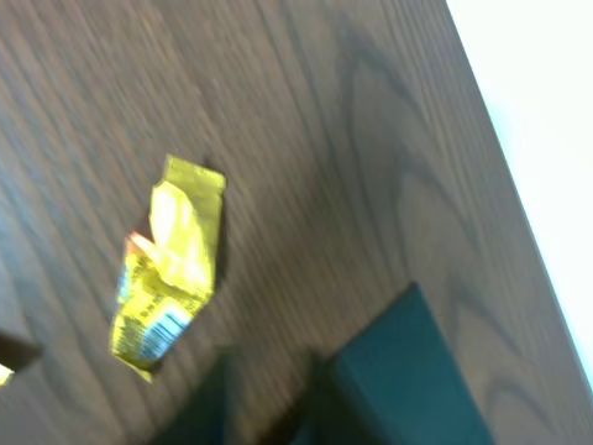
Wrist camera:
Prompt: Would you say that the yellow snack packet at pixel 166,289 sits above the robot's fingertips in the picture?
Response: Yes.

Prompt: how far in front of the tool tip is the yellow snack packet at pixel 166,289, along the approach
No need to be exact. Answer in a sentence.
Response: The yellow snack packet at pixel 166,289 lies ahead of the gripper tips, along the gripper axis, by 9 centimetres.

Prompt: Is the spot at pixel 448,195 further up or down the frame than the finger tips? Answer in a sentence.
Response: In the frame, the spot at pixel 448,195 appears further up.

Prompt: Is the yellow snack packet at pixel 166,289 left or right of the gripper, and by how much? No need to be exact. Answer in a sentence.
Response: Relative to the jaws, the side-to-side position of the yellow snack packet at pixel 166,289 is 5 centimetres left.

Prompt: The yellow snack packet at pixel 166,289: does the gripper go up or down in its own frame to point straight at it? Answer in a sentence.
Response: In the tool frame, the vertical direction toward the yellow snack packet at pixel 166,289 is down.

